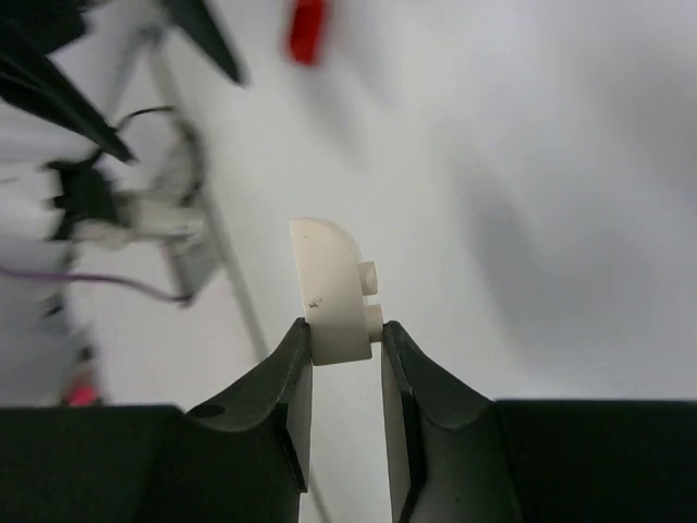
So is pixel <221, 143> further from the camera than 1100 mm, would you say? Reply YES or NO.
NO.
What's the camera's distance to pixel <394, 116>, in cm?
Roughly 34.2 cm.
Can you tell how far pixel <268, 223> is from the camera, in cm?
Roughly 45.7 cm.
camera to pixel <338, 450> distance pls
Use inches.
Roughly 15.7 in.
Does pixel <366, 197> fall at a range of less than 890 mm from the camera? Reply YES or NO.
YES.
